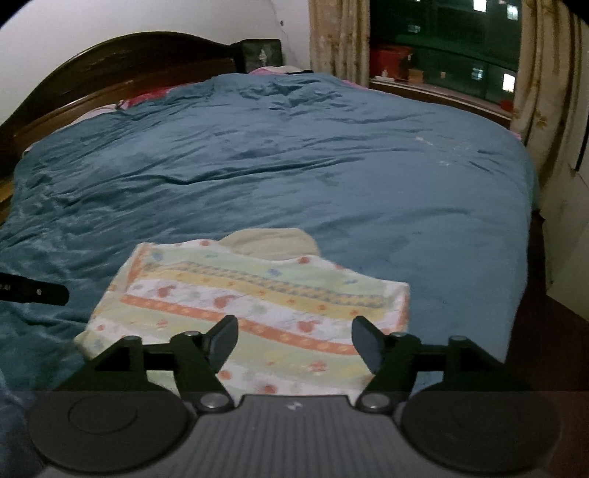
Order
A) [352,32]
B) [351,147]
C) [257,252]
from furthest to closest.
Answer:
[352,32] > [351,147] > [257,252]

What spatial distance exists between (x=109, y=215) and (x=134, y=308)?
328 mm

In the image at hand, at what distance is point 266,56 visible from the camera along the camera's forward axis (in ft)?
6.461

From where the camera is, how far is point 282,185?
1.480ft

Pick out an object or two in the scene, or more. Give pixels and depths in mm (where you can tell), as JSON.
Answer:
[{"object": "night window", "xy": [442, 40]}, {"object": "beige cloth", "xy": [274, 241], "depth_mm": 304}, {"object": "teal blanket", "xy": [295, 158], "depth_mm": 539}, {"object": "dark wooden headboard", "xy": [110, 63], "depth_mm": 1194}, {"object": "folded patterned garment", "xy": [258, 305], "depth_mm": 231}]

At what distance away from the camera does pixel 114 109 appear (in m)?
1.271

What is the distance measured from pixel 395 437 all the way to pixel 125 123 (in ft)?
5.300

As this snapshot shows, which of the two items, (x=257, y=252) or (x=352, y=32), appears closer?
(x=257, y=252)

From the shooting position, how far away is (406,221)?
1.145 feet

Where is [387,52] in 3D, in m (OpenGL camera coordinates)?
(0.781, 1.692, -1.728)

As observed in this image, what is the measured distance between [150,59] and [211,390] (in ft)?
7.240

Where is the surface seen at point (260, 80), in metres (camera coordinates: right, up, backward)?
(-0.188, 0.980, -1.303)

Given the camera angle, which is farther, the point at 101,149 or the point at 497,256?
the point at 101,149

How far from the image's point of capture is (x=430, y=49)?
178.7 centimetres

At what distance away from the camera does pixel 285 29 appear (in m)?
1.958

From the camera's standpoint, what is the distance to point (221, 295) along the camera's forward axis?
237 millimetres

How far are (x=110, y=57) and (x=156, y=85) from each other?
1.450 feet

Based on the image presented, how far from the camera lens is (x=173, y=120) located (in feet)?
3.252
